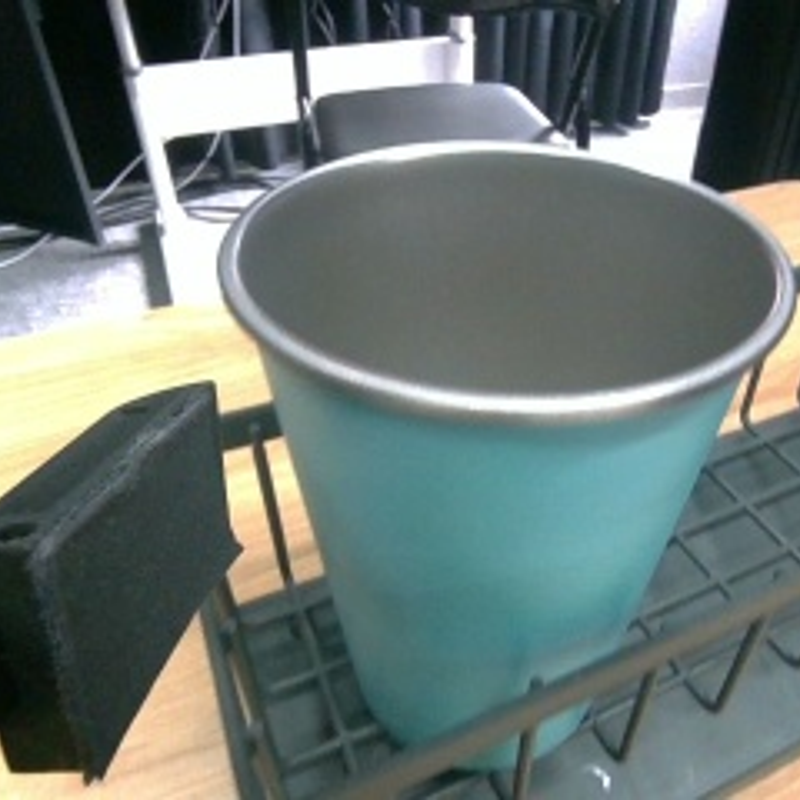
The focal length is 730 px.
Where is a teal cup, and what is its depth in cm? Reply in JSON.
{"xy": [511, 305], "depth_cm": 15.8}
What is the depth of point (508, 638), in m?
0.118
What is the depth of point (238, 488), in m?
0.287
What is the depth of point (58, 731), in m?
0.066
